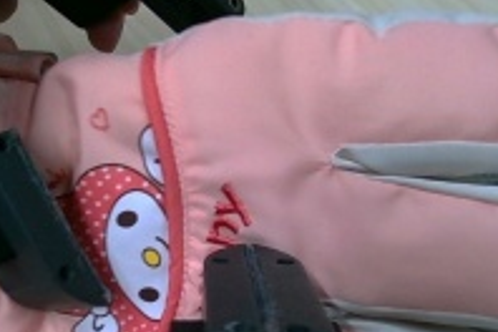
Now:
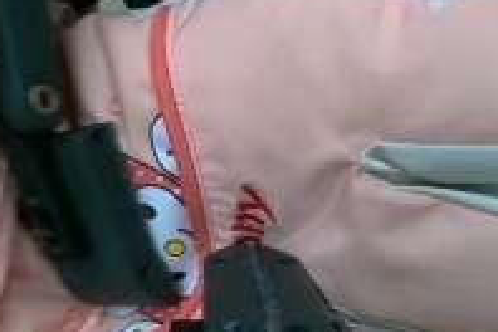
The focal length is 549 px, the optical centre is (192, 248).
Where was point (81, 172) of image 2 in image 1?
moved
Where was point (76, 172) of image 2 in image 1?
moved
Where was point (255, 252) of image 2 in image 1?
moved
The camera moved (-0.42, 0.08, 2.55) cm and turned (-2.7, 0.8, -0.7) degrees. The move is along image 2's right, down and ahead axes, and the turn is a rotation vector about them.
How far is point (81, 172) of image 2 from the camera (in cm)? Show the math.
In image 1: it moved, so can't triangulate
Depth by eye: about 8.8 cm
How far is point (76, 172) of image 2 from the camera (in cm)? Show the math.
In image 1: it moved, so can't triangulate
Depth by eye: about 8.8 cm
